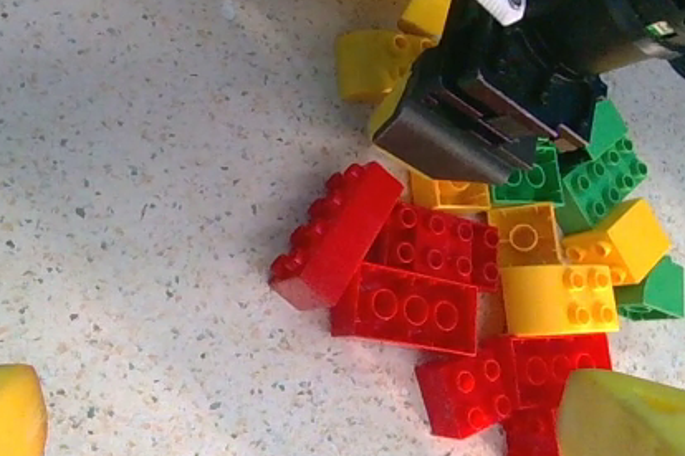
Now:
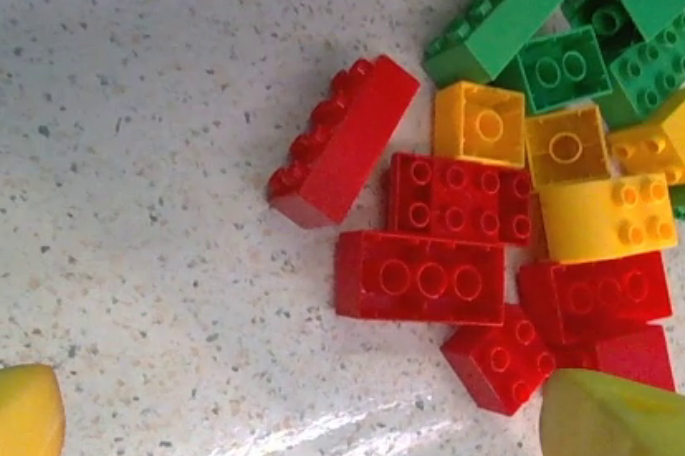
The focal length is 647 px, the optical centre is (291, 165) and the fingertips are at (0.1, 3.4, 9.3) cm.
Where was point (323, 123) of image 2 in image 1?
[321, 218]
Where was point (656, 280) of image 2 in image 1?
[603, 363]
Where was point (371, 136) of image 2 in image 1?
[361, 229]
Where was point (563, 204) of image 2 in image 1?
[521, 283]
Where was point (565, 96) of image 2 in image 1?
[524, 196]
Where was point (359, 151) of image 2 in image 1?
[351, 241]
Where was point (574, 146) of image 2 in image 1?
[531, 236]
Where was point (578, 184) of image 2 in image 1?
[534, 267]
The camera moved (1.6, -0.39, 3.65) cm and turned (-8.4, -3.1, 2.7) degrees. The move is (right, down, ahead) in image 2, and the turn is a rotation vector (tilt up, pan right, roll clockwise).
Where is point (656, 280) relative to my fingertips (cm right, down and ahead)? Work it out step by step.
Same point in image 1: (603, 363)
Lens distortion: too large to triangulate
Depth ~ 28.1 cm
Right of the camera ~ 16.1 cm
Down from the camera ~ 5.0 cm
From the fingertips = (right, down, depth) - fingertips = (16.1, 5.0, 28.1) - (0.1, 3.4, 9.3) = (16.0, 1.6, 18.8) cm
Between the fingers? no
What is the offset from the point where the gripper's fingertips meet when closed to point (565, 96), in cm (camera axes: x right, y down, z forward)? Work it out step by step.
Same point in image 1: (524, 196)
Lens distortion: small
With the camera's turn undone = (524, 196) rotated by (8.4, 3.1, -2.7) degrees = (565, 88)
Shift in y = 88 - 96 = -8 px, too small to triangulate
Depth ~ 28.5 cm
Right of the camera = (x - centre x) * depth / focal length = (565 - 291) * 28.5 / 647 = 12.1 cm
Down from the camera = (y - centre y) * depth / focal length = (96 - 165) * 28.5 / 647 = -3.0 cm
From the fingertips = (right, down, depth) - fingertips = (12.1, -3.0, 28.5) - (0.1, 3.4, 9.3) = (12.0, -6.4, 19.2) cm
Between the fingers? no
